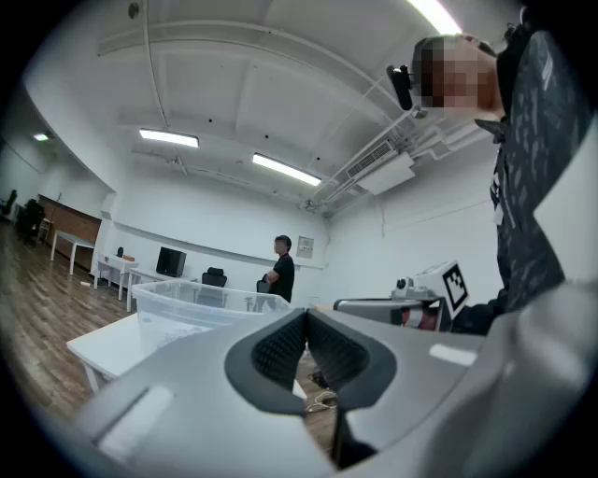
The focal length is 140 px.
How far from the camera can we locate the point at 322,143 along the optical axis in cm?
208.2

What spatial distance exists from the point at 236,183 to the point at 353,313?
3.663 metres

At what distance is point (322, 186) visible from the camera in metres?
2.668

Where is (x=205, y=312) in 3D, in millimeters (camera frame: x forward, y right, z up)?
(364, -307, -234)

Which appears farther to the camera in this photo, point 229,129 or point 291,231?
point 291,231

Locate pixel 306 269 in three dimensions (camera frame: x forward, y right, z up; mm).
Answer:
(3599, 97, -802)

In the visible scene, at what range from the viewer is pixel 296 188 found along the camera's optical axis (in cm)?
333.9

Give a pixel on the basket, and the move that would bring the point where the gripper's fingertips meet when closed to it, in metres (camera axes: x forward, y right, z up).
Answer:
(187, 308), offset (0.232, -0.368, -0.167)

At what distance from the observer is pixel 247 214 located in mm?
3198

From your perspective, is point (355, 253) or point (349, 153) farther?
point (355, 253)

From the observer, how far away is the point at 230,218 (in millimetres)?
3021

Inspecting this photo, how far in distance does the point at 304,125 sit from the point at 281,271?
2.247 meters

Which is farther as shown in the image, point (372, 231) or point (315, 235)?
point (315, 235)

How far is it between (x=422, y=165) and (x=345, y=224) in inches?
82.94

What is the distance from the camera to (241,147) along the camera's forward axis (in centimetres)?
209.6

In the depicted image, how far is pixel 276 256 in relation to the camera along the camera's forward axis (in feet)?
10.888

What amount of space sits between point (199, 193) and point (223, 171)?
2.668ft

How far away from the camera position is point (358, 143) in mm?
2075
